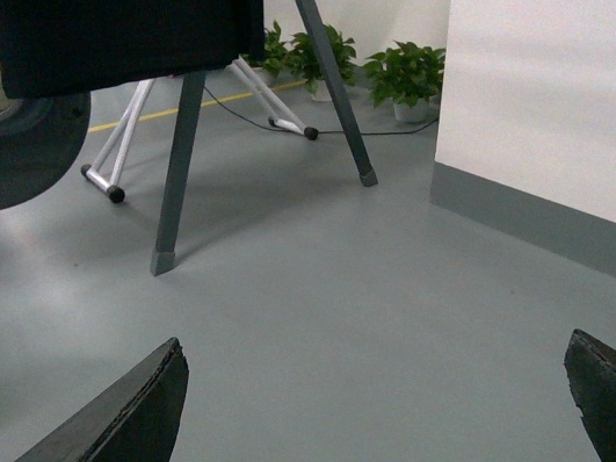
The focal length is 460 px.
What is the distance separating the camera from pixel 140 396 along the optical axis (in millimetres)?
81

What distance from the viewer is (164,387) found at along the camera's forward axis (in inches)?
3.45

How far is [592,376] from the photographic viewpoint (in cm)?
8.7

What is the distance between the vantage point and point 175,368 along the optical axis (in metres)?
0.095

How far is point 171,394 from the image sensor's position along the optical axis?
0.299 ft

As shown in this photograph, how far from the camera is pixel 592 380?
0.287 feet
